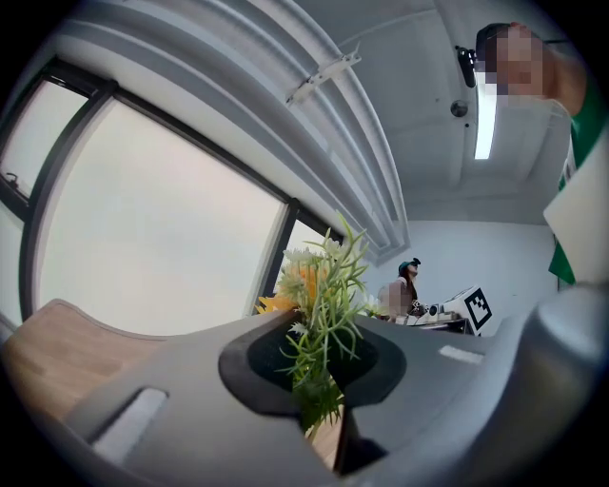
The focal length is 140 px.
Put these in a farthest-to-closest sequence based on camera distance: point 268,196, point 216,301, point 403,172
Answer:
1. point 403,172
2. point 268,196
3. point 216,301

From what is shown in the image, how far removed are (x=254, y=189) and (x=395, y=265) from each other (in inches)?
96.30

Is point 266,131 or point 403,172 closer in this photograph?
point 266,131

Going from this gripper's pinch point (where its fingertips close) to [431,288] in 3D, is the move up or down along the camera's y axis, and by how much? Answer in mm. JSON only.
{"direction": "down", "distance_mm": 705}

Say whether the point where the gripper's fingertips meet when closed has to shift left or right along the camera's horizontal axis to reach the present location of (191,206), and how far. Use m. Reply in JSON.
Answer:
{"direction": "left", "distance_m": 0.741}

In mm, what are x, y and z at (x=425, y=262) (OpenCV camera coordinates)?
(1938, 368, 1917)

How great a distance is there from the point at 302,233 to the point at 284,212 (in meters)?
0.307

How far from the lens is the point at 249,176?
3.280ft

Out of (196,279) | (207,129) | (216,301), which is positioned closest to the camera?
(207,129)

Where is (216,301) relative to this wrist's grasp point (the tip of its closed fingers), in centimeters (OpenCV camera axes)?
(-65.6, 39.5, 78.8)

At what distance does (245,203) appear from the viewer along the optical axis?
1056 mm

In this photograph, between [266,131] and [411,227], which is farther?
[411,227]

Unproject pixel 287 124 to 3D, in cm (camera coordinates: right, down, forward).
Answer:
(-11.8, -75.3, 78.6)

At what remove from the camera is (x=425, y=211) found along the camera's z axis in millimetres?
2155

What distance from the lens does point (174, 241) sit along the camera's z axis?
0.703m

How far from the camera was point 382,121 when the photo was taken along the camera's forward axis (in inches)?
57.93

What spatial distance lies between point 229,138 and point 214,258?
0.786m

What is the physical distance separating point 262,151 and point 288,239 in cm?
71.9

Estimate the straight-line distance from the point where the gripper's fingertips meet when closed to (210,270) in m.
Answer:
1.026

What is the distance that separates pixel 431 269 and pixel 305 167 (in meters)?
2.369

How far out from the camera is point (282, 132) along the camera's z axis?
2.682 feet

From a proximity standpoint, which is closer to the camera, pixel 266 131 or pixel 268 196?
pixel 266 131

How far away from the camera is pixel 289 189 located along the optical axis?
1.154 m

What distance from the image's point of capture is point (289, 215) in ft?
4.074

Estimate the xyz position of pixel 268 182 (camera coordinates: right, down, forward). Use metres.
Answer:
(-0.301, -0.466, 1.103)

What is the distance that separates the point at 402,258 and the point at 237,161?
268.6 cm

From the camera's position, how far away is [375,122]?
0.601m
